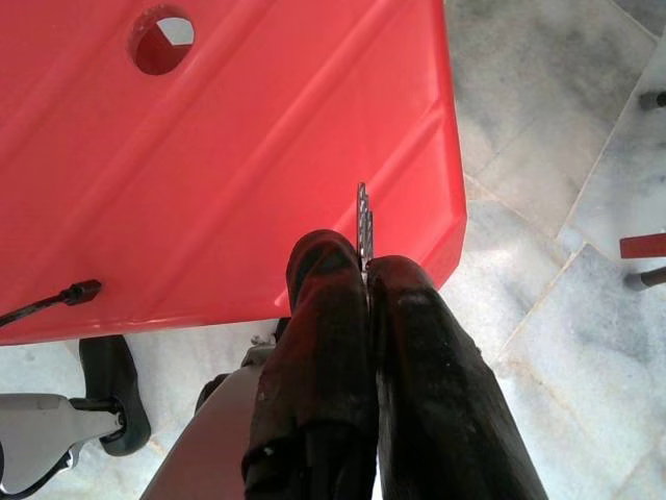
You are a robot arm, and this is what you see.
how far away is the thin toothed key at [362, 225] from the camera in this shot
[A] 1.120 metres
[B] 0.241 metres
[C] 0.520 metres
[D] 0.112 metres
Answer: [D] 0.112 metres
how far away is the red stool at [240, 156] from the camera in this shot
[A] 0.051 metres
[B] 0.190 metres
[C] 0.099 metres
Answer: [B] 0.190 metres
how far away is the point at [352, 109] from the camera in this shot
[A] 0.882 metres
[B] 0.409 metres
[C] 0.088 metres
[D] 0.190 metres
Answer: [D] 0.190 metres
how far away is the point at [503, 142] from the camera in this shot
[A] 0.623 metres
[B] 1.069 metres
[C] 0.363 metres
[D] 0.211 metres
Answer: [A] 0.623 metres
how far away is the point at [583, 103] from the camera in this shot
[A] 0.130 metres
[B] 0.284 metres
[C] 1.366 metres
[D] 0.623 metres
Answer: [D] 0.623 metres
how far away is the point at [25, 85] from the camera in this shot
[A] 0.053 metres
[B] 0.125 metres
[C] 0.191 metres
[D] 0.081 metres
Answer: [C] 0.191 metres
